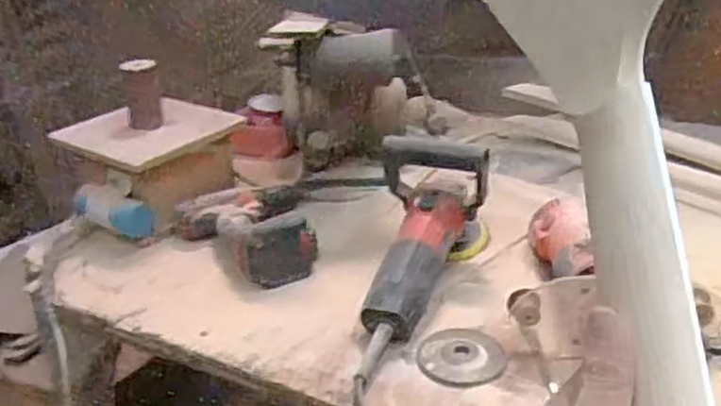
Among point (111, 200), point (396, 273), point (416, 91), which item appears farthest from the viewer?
point (416, 91)

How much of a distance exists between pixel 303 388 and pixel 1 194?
4.940 feet

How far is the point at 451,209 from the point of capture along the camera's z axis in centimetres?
83.2

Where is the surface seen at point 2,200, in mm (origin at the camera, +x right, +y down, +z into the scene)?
(-941, -6, 1903)

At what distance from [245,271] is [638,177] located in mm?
580

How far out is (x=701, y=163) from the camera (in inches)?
39.68

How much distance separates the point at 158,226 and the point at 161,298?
129 mm

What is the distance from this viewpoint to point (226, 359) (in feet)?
2.409

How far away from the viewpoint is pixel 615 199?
0.346m

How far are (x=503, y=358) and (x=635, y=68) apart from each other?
0.425m

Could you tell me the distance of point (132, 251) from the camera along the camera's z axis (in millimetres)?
944

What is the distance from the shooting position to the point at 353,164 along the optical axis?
1065 mm

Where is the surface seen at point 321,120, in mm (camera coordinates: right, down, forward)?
(-56, -119, 1041)

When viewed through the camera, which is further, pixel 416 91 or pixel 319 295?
pixel 416 91

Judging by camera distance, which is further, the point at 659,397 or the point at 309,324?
the point at 309,324

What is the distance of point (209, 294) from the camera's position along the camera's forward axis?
2.831 feet

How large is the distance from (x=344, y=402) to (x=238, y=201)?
0.385m

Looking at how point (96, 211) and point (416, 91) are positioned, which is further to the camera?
point (416, 91)

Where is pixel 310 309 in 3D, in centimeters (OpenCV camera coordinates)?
(-5.7, 11.9, 81.2)

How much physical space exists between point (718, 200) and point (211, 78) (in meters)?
1.164

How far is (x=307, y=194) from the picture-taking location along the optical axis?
1035 mm

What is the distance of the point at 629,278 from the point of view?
33.6cm

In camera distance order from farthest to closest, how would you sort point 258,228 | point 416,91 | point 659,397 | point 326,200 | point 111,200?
1. point 416,91
2. point 326,200
3. point 111,200
4. point 258,228
5. point 659,397
